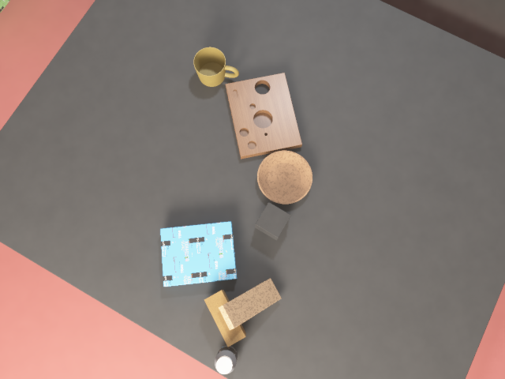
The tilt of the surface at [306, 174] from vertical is 49 deg.
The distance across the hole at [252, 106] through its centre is 0.015 meters.
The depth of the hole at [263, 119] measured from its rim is 0.016 meters.
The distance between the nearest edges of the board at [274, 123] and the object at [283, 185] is 0.006 meters.
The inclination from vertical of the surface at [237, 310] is 56 deg.
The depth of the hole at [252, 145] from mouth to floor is 0.006 meters.
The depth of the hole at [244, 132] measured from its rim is 0.008 meters.
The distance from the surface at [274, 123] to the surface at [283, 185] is 0.146 meters.
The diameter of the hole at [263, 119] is 0.046 meters.
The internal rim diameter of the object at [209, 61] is 0.072 meters.
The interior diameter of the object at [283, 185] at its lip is 0.119 meters.
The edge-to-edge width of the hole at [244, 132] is 0.022 meters.
